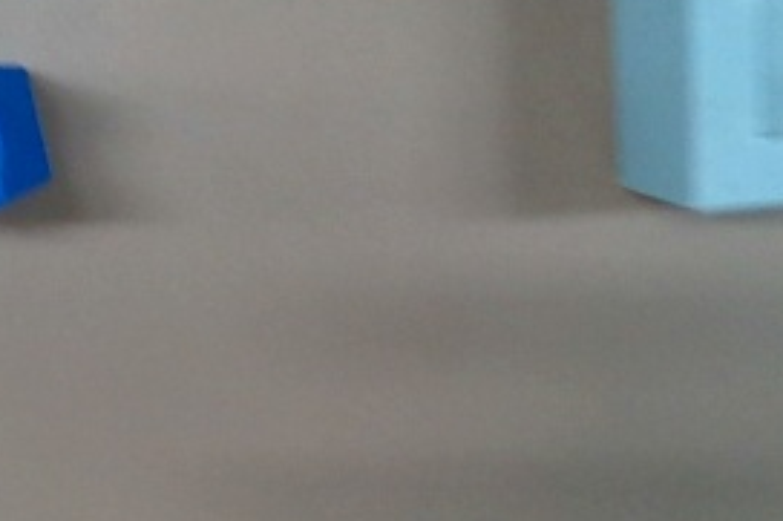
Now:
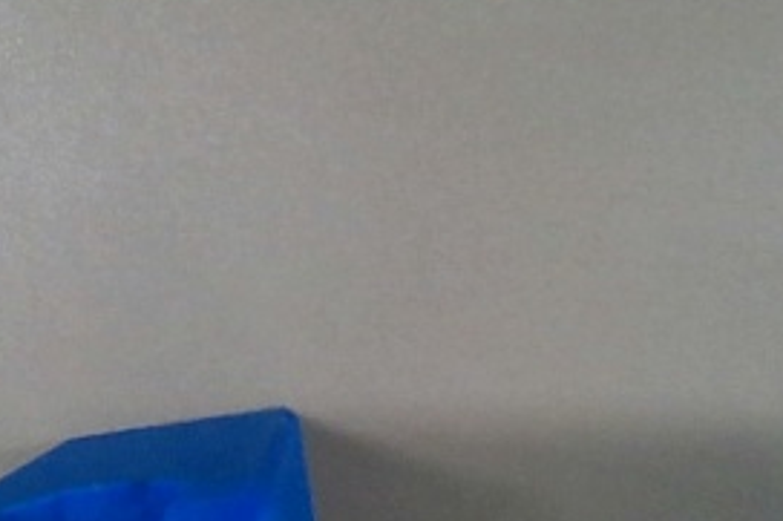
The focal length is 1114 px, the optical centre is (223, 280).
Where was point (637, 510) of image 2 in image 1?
[182, 108]
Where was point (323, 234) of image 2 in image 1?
out of view
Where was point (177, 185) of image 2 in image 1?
out of view
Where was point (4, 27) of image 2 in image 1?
out of view
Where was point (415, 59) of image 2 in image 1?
out of view
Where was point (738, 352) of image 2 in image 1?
[226, 29]
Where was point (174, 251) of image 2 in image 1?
out of view
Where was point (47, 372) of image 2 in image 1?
out of view
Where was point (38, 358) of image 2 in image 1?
out of view
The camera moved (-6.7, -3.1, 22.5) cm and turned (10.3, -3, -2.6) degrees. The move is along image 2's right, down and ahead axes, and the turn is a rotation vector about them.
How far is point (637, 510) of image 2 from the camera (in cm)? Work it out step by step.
Match in image 1: (182, 108)
Lens distortion: small
Without the rotation = (182, 108) rotated by (-10.3, 3, 2.6) degrees = (244, 309)
Parallax in x = 244 − 637 = -393 px
Pixels from centre = 244 − 223 = 21 px
Depth = (focal length × move right − pixels from centre × move ahead) ÷ parallax = (1114 × (-6.7) − 21 × 22.5) ÷ (-393) = (-7463.8 − 472.5) ÷ (-393) = -7936.3 ÷ (-393) = 20.2 cm
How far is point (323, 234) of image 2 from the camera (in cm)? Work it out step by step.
Match in image 1: out of view, so can't triangulate
Estimated depth ≈ 20.6 cm
